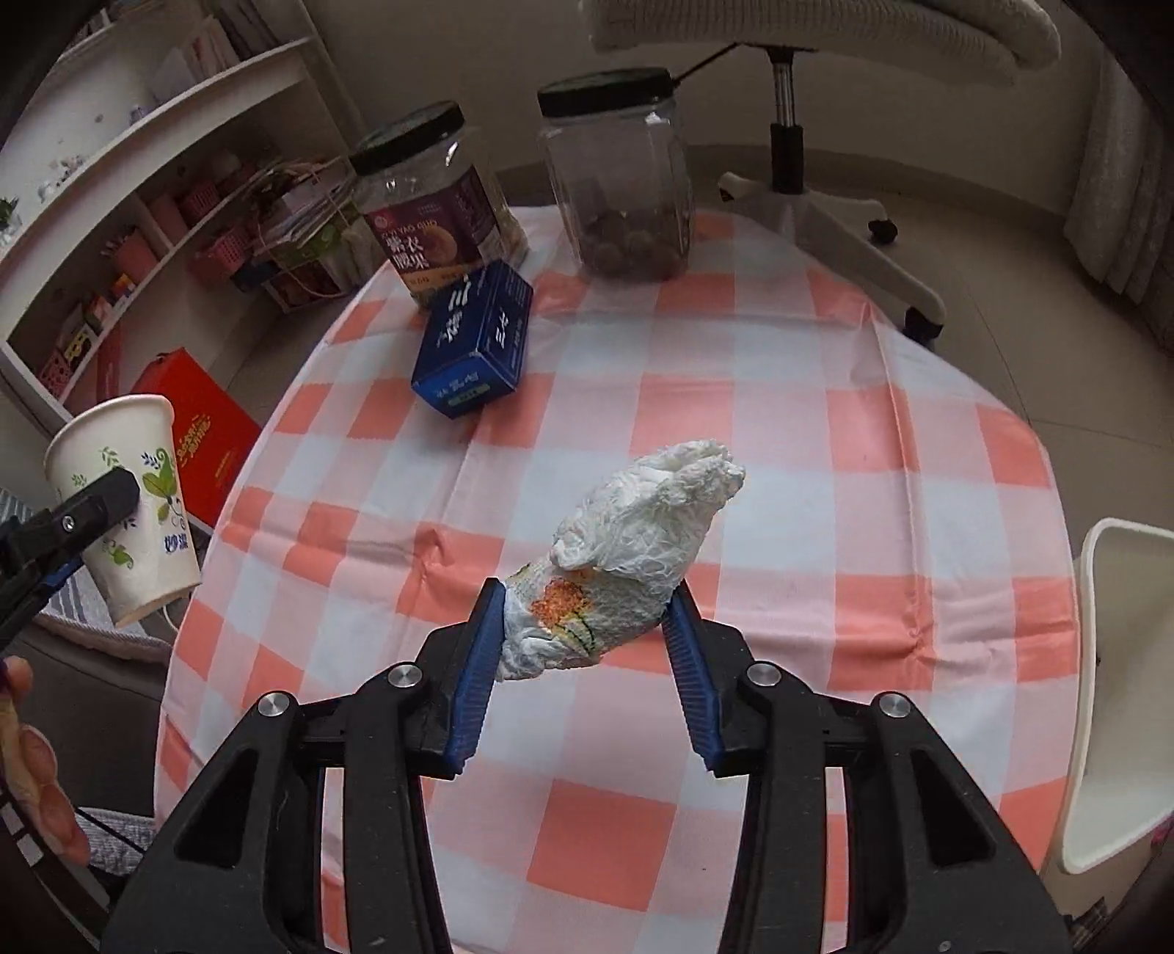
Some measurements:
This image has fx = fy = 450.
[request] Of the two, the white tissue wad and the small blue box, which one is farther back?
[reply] the small blue box
